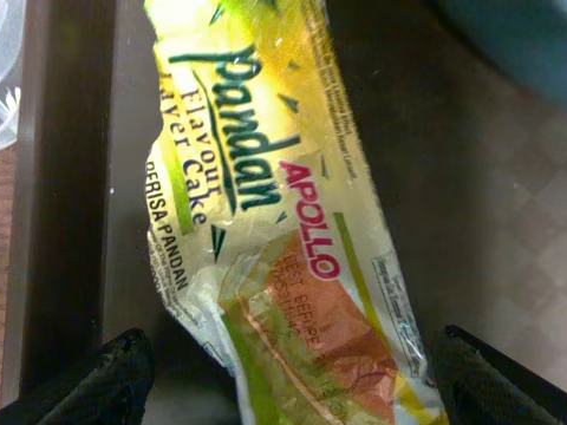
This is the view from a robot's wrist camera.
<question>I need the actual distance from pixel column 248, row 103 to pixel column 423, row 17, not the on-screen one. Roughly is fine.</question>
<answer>0.06 m.</answer>
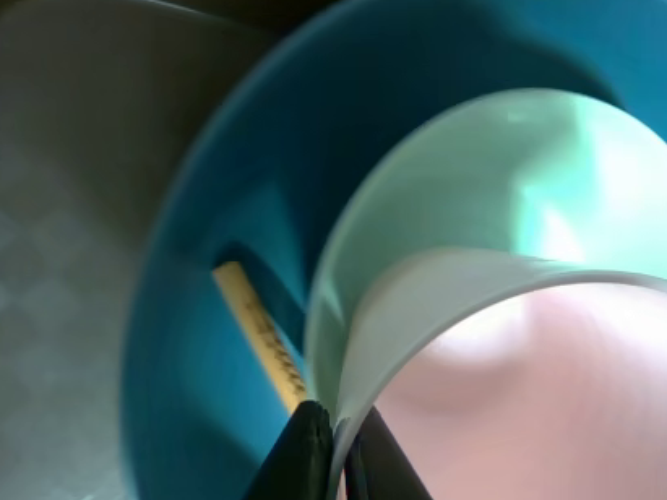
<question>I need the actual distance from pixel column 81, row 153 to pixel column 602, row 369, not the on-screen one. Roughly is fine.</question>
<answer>0.14 m.</answer>
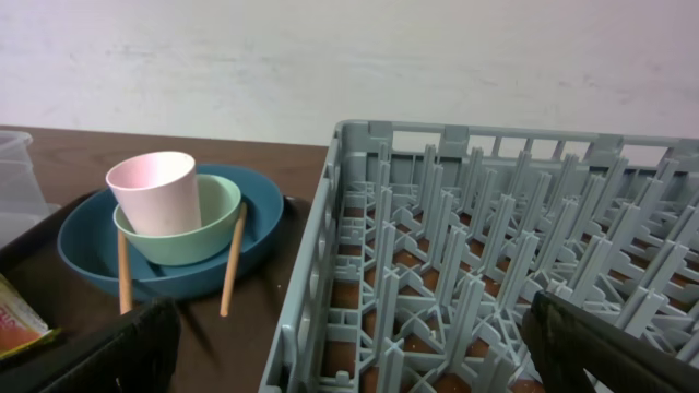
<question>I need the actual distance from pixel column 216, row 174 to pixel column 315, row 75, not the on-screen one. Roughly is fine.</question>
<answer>0.25 m.</answer>
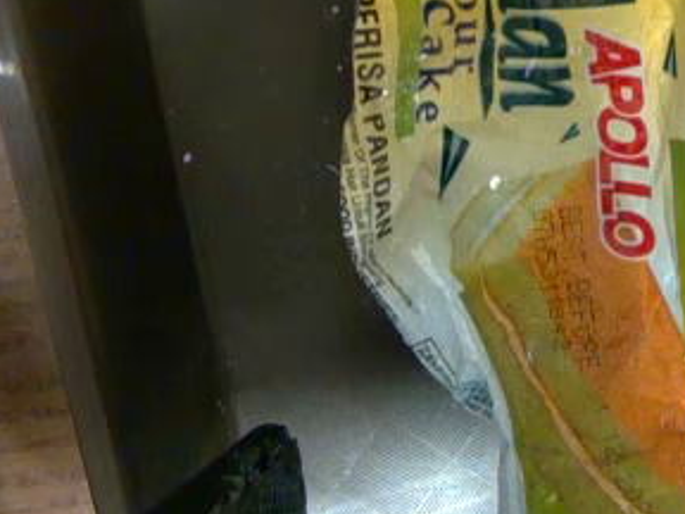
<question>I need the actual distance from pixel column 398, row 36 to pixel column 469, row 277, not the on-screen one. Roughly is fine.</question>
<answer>0.03 m.</answer>
